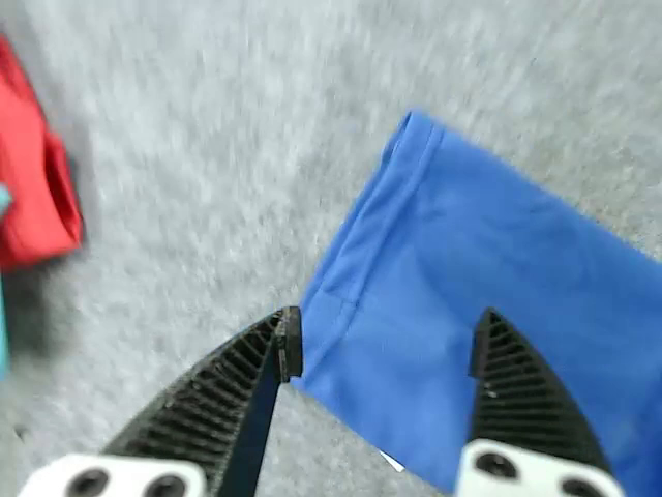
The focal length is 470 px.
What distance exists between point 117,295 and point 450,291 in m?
0.163

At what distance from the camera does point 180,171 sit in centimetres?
23.5

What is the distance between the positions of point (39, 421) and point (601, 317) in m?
0.276

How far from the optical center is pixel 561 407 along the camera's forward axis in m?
0.090

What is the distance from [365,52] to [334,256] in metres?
0.103

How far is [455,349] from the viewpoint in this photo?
0.223 m

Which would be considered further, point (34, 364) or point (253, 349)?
point (34, 364)

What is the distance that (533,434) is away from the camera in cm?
8.5

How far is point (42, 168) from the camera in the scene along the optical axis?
22.1 cm

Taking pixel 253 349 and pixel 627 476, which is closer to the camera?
pixel 253 349

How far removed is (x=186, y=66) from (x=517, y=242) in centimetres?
18.4

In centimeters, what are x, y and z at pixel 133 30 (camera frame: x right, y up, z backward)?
(-9.3, 10.6, -23.7)

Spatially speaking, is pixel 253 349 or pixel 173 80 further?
pixel 173 80

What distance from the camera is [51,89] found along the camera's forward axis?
237mm

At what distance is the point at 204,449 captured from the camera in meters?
0.079

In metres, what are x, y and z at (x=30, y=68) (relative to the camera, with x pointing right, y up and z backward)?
(-0.145, 0.088, -0.238)

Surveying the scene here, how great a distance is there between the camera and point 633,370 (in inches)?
8.79
